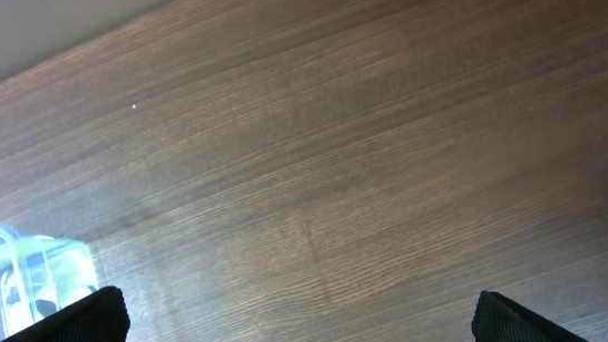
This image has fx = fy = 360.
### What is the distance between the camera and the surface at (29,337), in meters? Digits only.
0.064

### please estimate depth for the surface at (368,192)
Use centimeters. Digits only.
35.3

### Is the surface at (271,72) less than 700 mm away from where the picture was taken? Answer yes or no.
Yes.

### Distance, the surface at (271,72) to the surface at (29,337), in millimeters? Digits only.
352

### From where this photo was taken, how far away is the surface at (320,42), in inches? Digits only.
15.3

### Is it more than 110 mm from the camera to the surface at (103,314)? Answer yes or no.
No.

